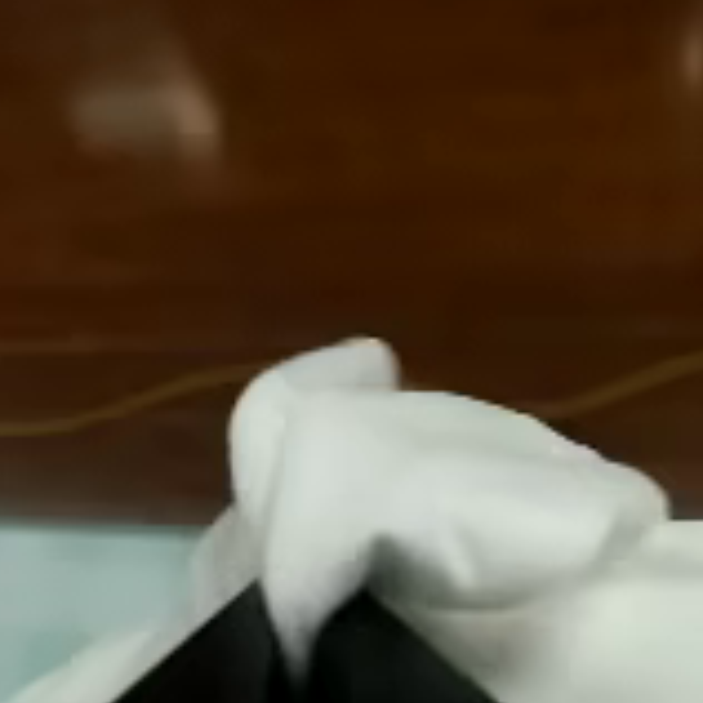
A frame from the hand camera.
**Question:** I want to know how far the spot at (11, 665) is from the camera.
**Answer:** Its depth is about 0.549 m.

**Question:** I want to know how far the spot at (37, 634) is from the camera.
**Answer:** Its depth is about 0.555 m.

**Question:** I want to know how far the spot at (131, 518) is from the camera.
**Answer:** Its depth is about 0.596 m.

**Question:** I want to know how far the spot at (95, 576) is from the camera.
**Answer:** Its depth is about 0.565 m.

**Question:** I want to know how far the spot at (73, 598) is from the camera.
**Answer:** Its depth is about 0.560 m.

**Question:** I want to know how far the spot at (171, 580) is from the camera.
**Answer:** Its depth is about 0.559 m.

